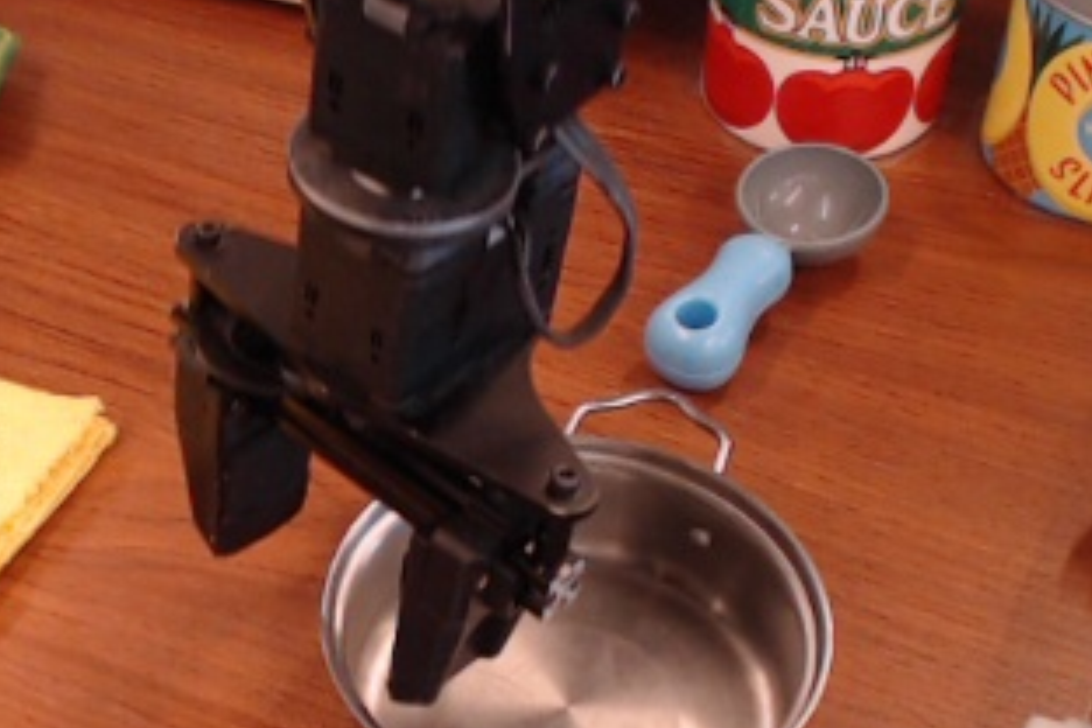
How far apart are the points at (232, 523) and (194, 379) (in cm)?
3.8
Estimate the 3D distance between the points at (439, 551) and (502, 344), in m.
0.042
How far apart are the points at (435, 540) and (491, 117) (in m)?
0.079
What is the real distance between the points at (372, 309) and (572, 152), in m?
0.045
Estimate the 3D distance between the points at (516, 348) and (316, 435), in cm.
4.3
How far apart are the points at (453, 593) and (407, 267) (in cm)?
6.3
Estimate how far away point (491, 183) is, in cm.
35.8
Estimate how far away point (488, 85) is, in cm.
34.4
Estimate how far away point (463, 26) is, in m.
0.330
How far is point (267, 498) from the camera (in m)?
0.447
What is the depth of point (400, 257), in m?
0.359
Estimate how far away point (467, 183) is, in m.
0.356
